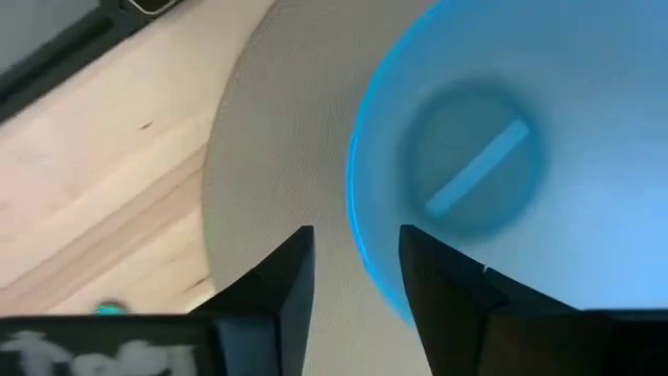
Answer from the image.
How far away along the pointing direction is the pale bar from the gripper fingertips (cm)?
Counting only the direction the gripper points, the pale bar is ahead of the jaw tips by 9.9 centimetres.
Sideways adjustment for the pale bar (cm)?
Relative to the jaws, the side-to-side position of the pale bar is 7.9 centimetres to the right.
